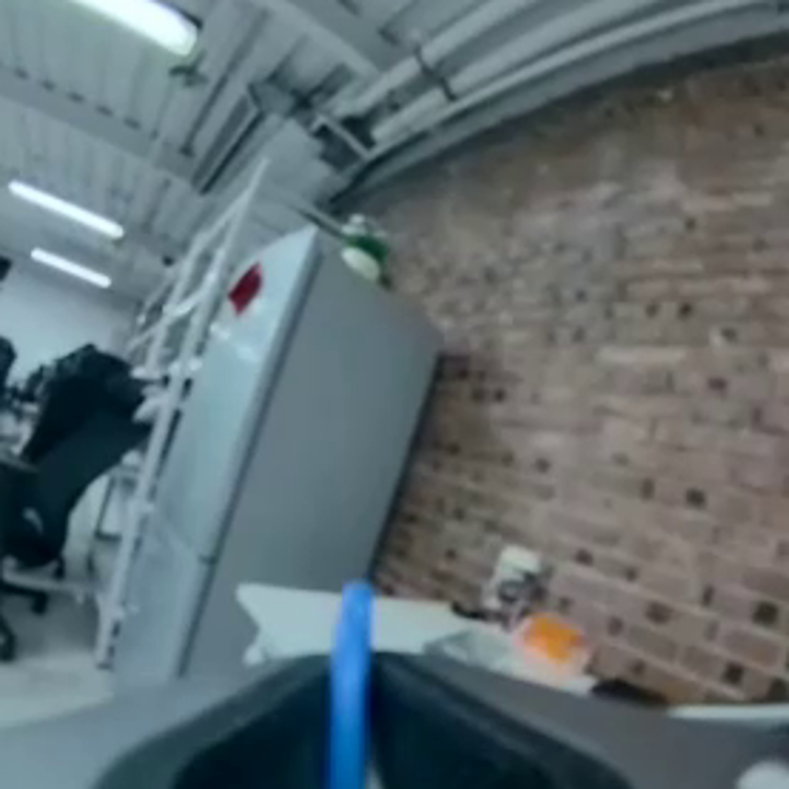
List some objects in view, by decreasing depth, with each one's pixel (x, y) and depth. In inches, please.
- gray refrigerator: [286, 457]; 40.2 in
- orange object: [559, 642]; 28.7 in

